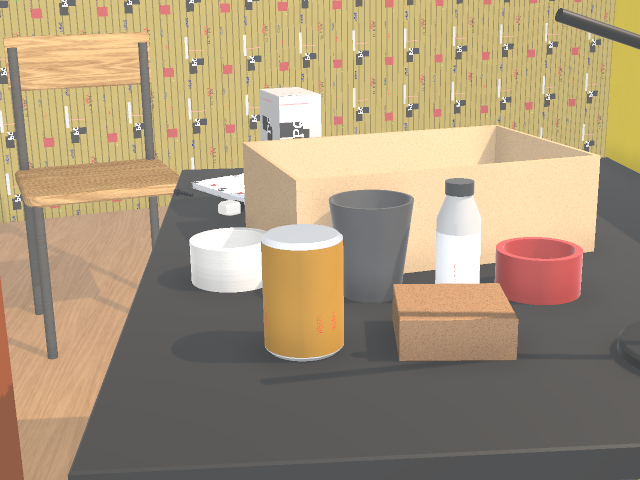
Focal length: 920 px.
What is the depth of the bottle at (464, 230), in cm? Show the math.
Physical span: about 4.5 cm
Endpoints: (436, 230), (480, 231)
Apparent span = sqrt((480 - 436)^2 + (231 - 230)^2) = 44 px
Depth = focal length * physical span / apparent span = 920 * 4.5 / 44 = 94.1 cm
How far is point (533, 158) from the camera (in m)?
1.250
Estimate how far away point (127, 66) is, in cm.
281.4
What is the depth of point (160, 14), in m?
4.029
